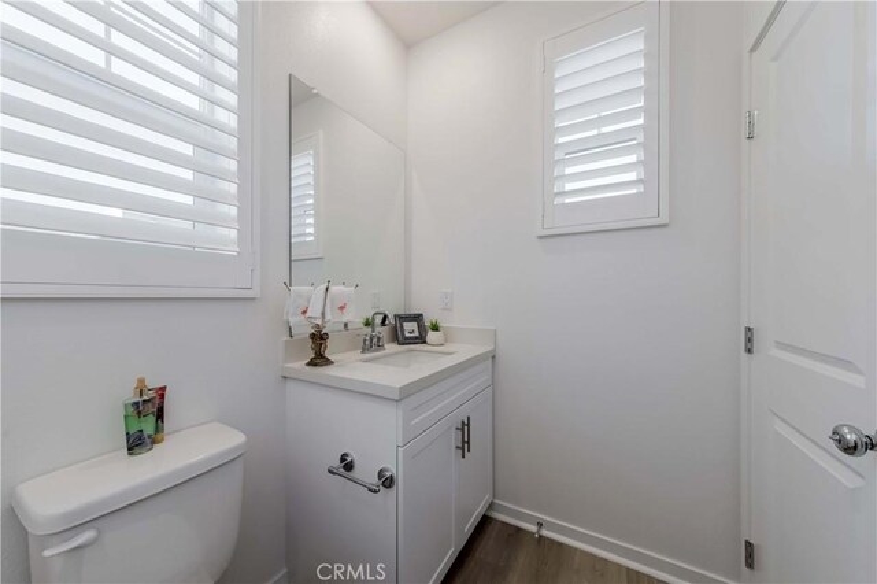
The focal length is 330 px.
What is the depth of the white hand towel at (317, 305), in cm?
126.4
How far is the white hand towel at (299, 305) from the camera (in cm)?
123.4
